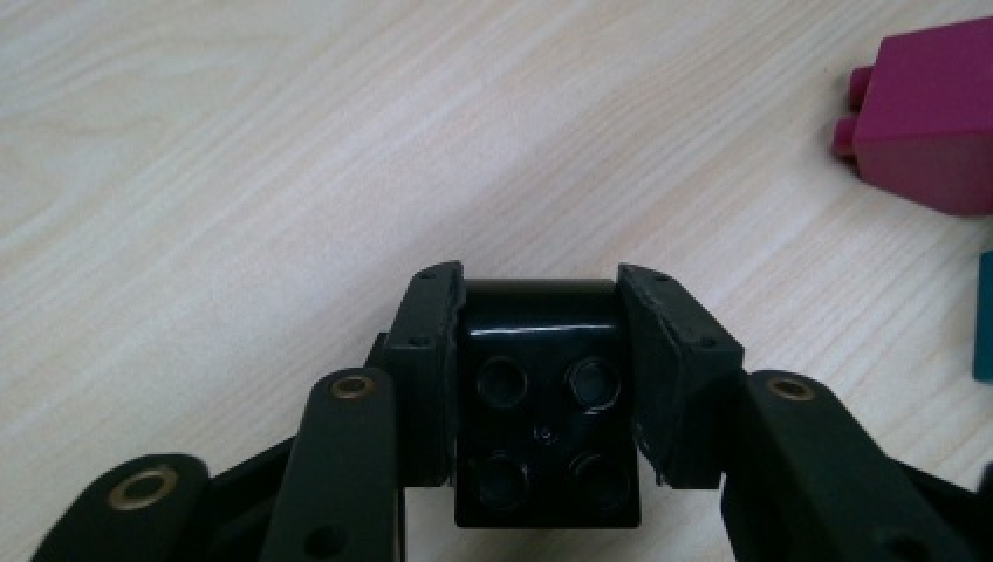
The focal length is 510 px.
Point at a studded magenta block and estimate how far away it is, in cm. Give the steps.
Location: (914, 136)
Endpoints: (912, 33), (912, 200)
Span in the image = 200 - 33 = 167 px
True span: about 3.9 cm
Depth = focal length * true span / span in the image = 510 * 3.9 / 167 = 11.9 cm
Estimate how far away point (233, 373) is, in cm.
11.6
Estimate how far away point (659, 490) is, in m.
0.10
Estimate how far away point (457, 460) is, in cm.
8.6
